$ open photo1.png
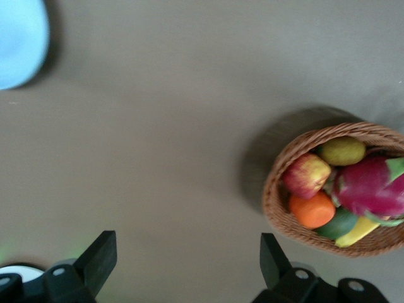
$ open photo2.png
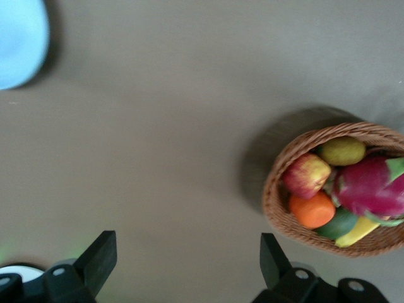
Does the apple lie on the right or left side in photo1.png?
right

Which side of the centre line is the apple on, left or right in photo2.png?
right

